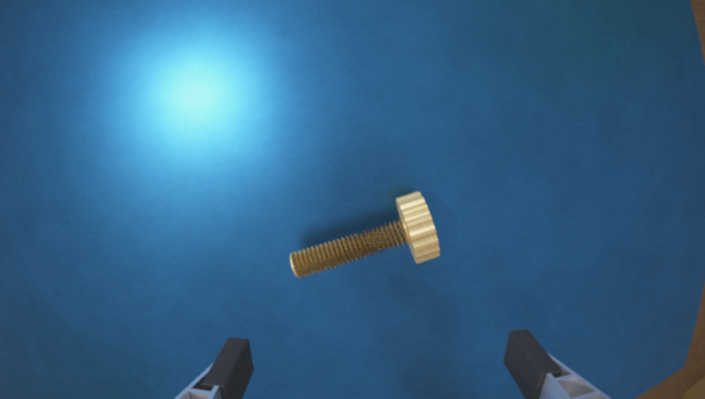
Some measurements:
where's point (x=342, y=216) from the tool tip, lateral vertical and depth
(Unit: centimetres) Reply in plain English. Approximately 1.9 centimetres left, 2.5 centimetres up and 14.1 centimetres forward.
how should the end effector move to reach point (x=0, y=183), relative to itself
(Unit: centimetres) Reply in plain English. 39.8 centimetres left, 5.7 centimetres up and 13.2 centimetres forward, relative to the hand.
Point (x=385, y=124) is the target. How far do I shift sideways and vertically to align? (Unit: centimetres) Reply in plain English. Approximately 1.1 centimetres right and 9.3 centimetres up.
Along the viewing direction, how far away is the bolt? (Unit: centimetres) Reply in plain English. Looks like 23.7 centimetres.
gripper cam: up or down to line up with the bolt? Reply in plain English. Up, as the camera sees it.
